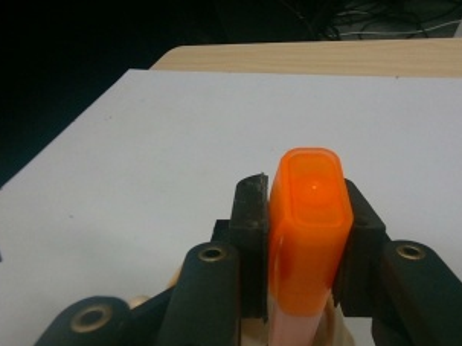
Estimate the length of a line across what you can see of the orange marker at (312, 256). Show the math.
Actual span ≈ 1.6 cm
Edges: (269, 256), (340, 256)
Span in the image = 340 - 269 = 71 px
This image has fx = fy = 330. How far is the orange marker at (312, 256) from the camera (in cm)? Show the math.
Depth = focal length · actual span / span in the image = 330 · 1.6 / 71 = 7.4 cm
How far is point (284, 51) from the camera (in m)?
0.44
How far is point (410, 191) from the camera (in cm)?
22.3
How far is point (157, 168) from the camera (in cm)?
32.9
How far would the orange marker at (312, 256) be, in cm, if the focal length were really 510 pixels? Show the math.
Depth = focal length · actual span / span in the image = 510 · 1.6 / 71 = 11.5 cm
